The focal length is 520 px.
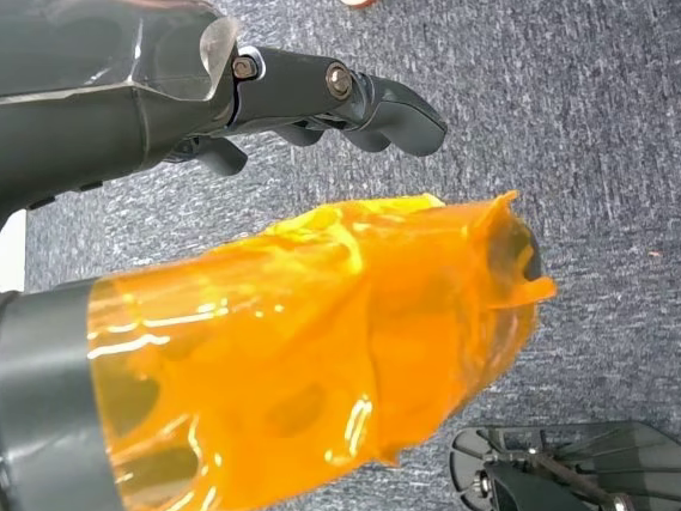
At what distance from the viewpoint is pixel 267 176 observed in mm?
785

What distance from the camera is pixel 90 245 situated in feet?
3.313

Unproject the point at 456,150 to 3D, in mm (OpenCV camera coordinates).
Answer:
(138, -126, 636)

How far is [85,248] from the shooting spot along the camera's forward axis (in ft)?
3.332

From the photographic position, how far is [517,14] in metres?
0.616

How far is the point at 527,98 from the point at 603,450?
1.239 ft

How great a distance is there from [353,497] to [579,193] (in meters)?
0.455

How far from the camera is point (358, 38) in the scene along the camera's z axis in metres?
0.727

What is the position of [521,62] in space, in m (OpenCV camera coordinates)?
(0.204, -0.218, 0.607)

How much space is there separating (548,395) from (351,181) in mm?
355

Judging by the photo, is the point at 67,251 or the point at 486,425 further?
the point at 67,251

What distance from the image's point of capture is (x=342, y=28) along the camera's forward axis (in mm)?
741

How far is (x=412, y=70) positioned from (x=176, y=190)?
45.1 centimetres

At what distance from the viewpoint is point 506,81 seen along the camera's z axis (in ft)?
2.013

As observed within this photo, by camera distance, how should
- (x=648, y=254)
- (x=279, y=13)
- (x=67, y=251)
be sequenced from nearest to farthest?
(x=648, y=254) → (x=279, y=13) → (x=67, y=251)

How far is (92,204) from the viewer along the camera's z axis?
3.348 feet

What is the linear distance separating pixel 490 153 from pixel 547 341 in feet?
0.723

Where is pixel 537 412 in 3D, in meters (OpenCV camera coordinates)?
(0.209, 0.167, 0.560)

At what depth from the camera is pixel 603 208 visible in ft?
1.797

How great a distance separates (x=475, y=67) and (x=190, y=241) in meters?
0.509

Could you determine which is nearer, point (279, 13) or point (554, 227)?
point (554, 227)

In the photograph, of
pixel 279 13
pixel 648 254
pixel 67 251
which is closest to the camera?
pixel 648 254

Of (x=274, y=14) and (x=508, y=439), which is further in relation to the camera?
(x=274, y=14)
